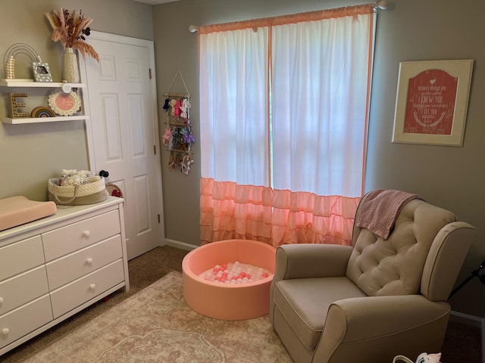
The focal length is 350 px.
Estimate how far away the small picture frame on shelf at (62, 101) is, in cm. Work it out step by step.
Opposite edges: (47, 103), (81, 103)
Physical size ≈ 25.7 cm
Size in the image = 81 - 47 = 34 px
Depth = focal length * physical size / size in the image = 350 * 25.7 / 34 = 264.6 cm
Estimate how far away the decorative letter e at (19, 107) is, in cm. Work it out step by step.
Opposite edges: (19, 92), (19, 118)
Physical size ≈ 17.5 cm
Size in the image = 118 - 92 = 26 px
Depth = focal length * physical size / size in the image = 350 * 17.5 / 26 = 235.6 cm
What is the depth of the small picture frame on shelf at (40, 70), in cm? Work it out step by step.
Opposite edges: (32, 72), (50, 72)
Physical size ≈ 12.8 cm
Size in the image = 50 - 32 = 18 px
Depth = focal length * physical size / size in the image = 350 * 12.8 / 18 = 248.9 cm
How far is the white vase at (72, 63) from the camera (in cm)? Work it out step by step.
Opposite edges: (71, 47), (71, 83)
Physical size ≈ 26.9 cm
Size in the image = 83 - 47 = 36 px
Depth = focal length * physical size / size in the image = 350 * 26.9 / 36 = 261.5 cm
